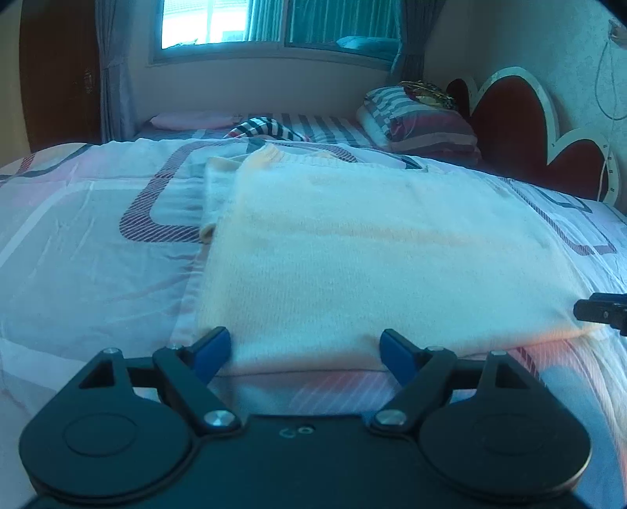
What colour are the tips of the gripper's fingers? Dark blue
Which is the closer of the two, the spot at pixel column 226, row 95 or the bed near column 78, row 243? The bed near column 78, row 243, it seems.
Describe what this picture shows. A black gripper is held over a bed with a pale cloth spread out on its patterned bedding, with pillows, a headboard and a curtained window behind.
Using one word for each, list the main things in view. Gripper, cloth, bed, pillows, headboard, window, curtains, wall
